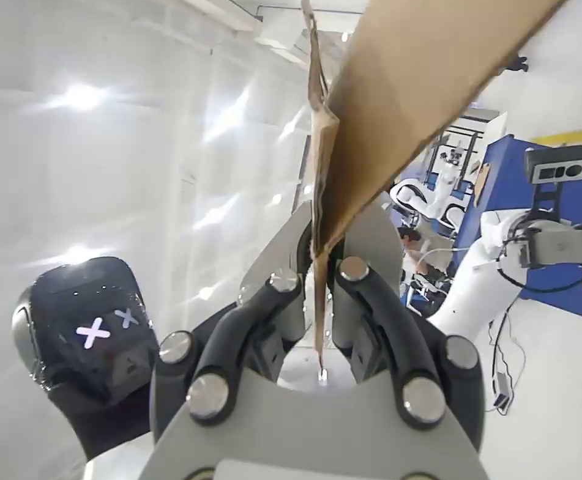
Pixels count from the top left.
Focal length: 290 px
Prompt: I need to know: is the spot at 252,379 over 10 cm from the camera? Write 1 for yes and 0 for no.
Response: 0

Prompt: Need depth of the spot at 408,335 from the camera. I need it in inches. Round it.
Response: Approximately 3 in

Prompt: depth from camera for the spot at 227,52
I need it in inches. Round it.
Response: Approximately 166 in

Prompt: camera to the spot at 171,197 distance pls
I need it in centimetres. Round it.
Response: Approximately 416 cm

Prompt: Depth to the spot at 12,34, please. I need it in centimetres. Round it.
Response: Approximately 246 cm

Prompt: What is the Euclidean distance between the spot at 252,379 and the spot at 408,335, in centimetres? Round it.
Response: Approximately 4 cm

